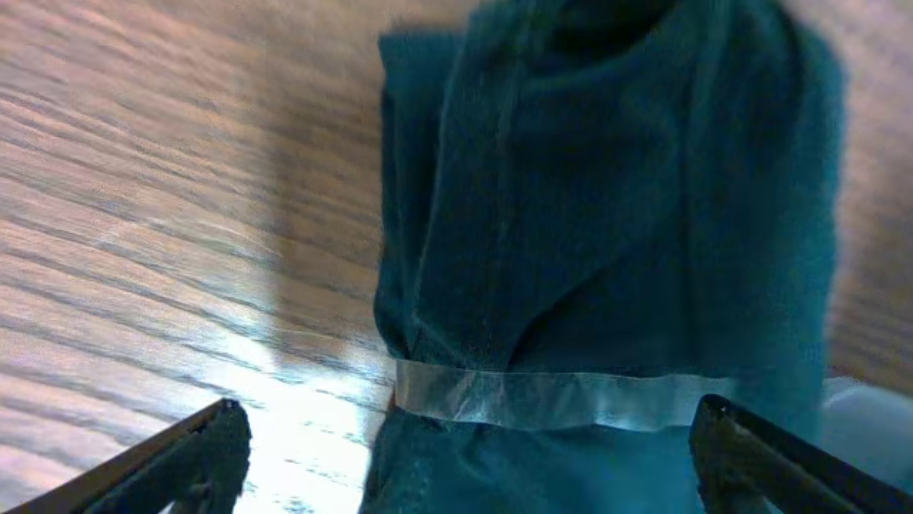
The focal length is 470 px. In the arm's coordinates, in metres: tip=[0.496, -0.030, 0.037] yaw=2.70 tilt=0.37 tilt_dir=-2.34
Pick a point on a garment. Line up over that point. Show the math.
Garment: at (614, 214)
Spot straight below the gripper: (446, 390)
Error right in the image ≈ 0.042 m
Error up in the image ≈ 0.043 m
Image right, in the arm's axes = (cos(yaw), sin(yaw)) = (cos(2.70), sin(2.70)) = (-0.904, 0.427)
Image up, in the arm's axes = (-sin(yaw), cos(yaw)) = (-0.427, -0.904)
Move = error right × image right + error up × image up = 0.042 × (-0.904, 0.427) + 0.043 × (-0.427, -0.904) = (-0.056, -0.021) m
Goal = tip + move = (0.496, -0.030) + (-0.056, -0.021) = (0.440, -0.051) m
Length of the move = √((-0.056)² + (-0.021)²) = 0.060 m
Lined up to begin with (within 0.02 m)? 0.060 ≥ 0.02, so no
